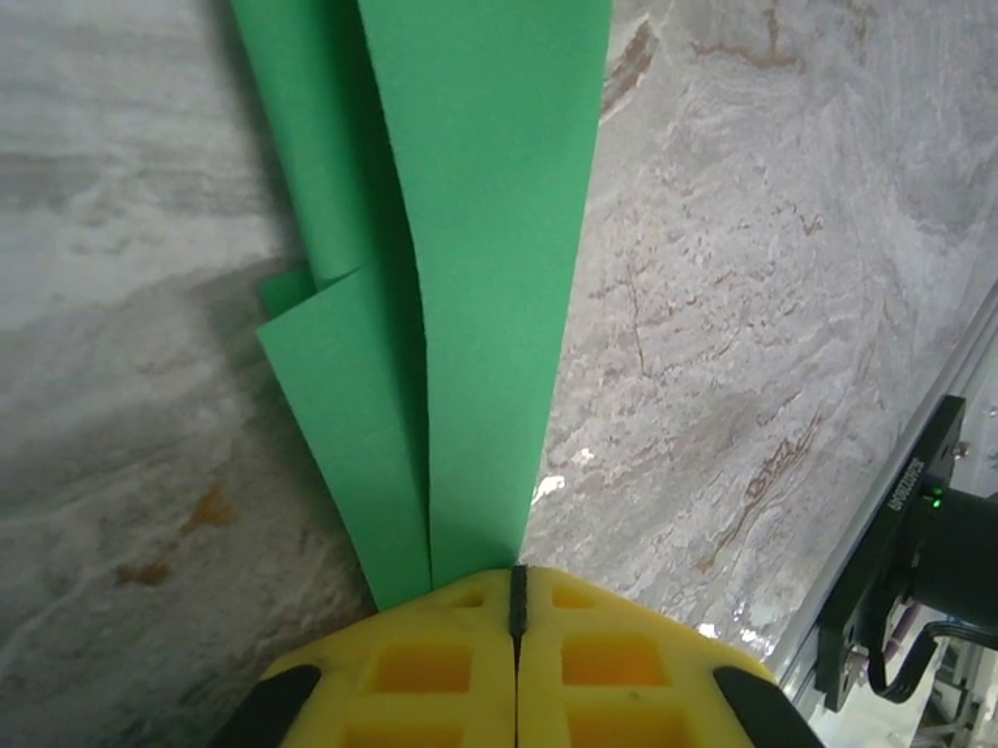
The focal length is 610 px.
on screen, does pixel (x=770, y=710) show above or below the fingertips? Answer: Below
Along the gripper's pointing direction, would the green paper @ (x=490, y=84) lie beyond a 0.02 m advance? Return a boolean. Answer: False
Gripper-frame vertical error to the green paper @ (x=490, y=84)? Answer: 0.072 m up
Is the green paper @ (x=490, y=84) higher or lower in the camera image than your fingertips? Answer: Higher
